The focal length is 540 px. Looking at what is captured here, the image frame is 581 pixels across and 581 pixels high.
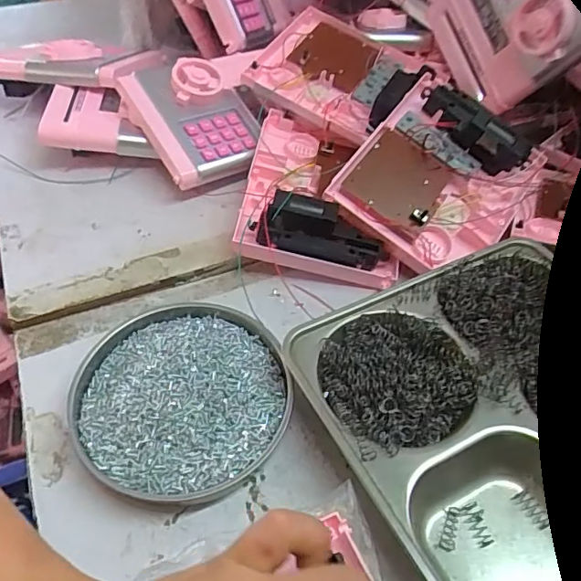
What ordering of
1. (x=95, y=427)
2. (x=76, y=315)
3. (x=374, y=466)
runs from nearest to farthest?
(x=374, y=466), (x=95, y=427), (x=76, y=315)

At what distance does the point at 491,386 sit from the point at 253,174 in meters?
0.256

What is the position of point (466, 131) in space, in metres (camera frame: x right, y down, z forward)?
(0.145, -0.132, 0.442)

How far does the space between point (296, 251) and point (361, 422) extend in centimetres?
15.0

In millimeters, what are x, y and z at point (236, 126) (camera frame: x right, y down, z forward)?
(-50, -152, 497)

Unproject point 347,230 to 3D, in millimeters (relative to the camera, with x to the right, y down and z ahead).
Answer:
(44, -46, 414)

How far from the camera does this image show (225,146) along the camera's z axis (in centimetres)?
48.4

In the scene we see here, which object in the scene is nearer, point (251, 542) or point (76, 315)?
point (251, 542)

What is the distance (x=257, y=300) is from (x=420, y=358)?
137mm

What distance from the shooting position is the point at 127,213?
471 mm

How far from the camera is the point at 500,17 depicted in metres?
0.474

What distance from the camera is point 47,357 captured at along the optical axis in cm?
37.9

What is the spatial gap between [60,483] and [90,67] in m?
0.397

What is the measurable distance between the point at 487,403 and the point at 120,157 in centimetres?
38.4

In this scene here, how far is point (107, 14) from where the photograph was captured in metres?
0.706

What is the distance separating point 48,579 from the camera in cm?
20.6

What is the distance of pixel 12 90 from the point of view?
571mm

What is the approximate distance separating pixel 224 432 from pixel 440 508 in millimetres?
133

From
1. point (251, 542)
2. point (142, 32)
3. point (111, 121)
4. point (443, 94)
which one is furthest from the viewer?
point (142, 32)

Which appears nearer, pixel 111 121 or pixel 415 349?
pixel 415 349

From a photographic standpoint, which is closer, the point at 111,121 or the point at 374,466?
the point at 374,466

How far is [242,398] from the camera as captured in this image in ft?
1.120

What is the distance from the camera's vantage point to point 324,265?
413 mm
